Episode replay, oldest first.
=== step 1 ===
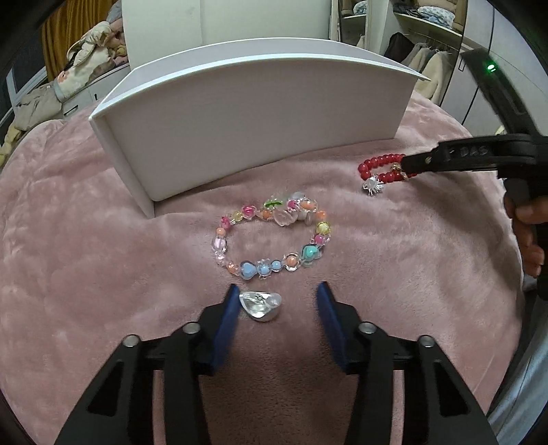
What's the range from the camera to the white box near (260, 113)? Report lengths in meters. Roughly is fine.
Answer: Approximately 0.13 m
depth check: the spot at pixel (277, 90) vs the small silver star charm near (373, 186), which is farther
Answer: The small silver star charm near (373, 186)
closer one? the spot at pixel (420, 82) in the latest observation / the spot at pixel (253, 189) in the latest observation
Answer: The spot at pixel (253, 189) in the latest observation
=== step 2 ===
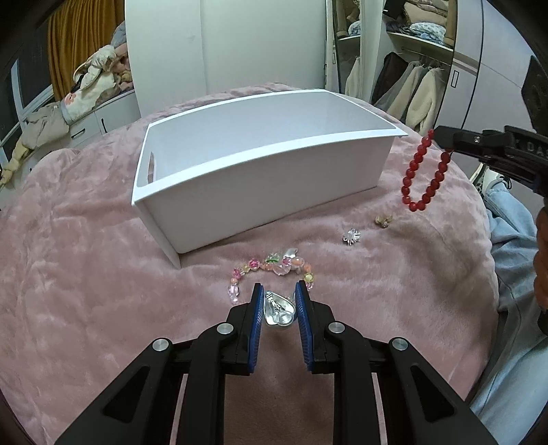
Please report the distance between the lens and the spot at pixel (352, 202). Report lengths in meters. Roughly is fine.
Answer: Approximately 0.25 m
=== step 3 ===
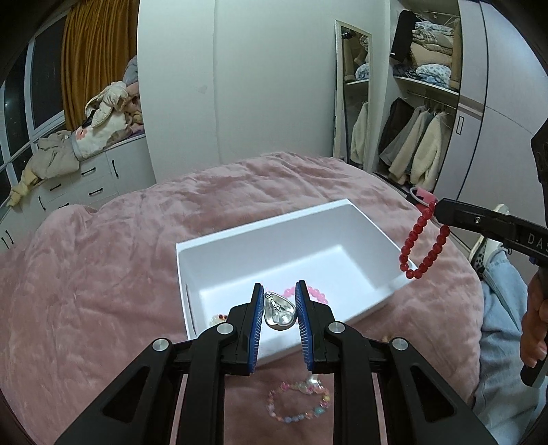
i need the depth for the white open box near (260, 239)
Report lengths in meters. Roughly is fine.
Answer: Approximately 0.31 m
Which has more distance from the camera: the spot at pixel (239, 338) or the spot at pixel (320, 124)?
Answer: The spot at pixel (320, 124)
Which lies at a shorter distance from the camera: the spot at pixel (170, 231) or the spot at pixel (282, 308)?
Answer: The spot at pixel (282, 308)
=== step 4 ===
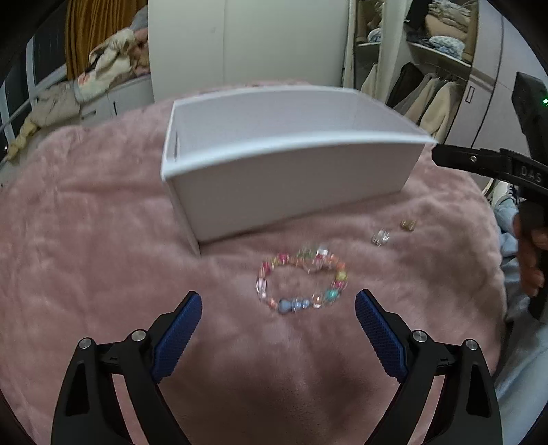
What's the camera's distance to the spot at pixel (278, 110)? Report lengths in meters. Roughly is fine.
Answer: Approximately 0.26 m
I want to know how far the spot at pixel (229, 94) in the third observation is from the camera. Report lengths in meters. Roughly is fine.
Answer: Approximately 0.93 m
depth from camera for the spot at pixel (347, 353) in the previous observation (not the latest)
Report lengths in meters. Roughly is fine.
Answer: Approximately 0.06 m
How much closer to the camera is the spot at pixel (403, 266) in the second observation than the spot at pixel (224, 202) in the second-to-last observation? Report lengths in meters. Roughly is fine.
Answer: 0.27 m
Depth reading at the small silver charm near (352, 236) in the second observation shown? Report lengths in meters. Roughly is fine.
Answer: Approximately 0.22 m
